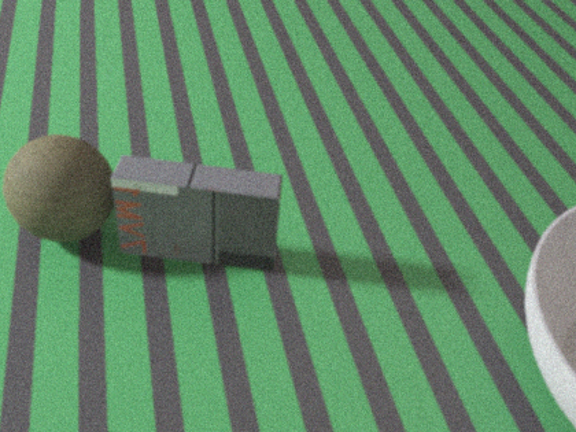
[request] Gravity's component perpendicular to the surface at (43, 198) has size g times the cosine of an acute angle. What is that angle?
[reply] 61°
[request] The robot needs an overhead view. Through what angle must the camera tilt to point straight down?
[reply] 49°
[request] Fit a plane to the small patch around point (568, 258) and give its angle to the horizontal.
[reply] 59°
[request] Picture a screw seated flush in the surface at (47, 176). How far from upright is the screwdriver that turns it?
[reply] 39°
